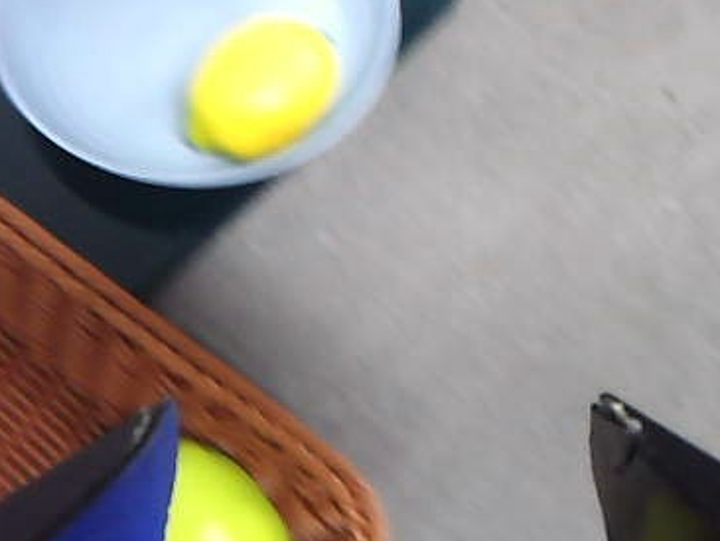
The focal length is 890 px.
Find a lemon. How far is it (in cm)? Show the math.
Location: (265, 85)
Edge pixels: (192, 88), (338, 88)
Apparent size = 338 - 192 = 146 px
Real size: about 6.8 cm
Distance from the camera = focal length * real size / apparent size = 890 * 6.8 / 146 = 41.5 cm
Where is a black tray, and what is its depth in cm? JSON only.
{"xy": [129, 226], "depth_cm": 42.9}
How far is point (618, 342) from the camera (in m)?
0.424
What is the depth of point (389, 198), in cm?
44.9
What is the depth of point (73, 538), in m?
0.077
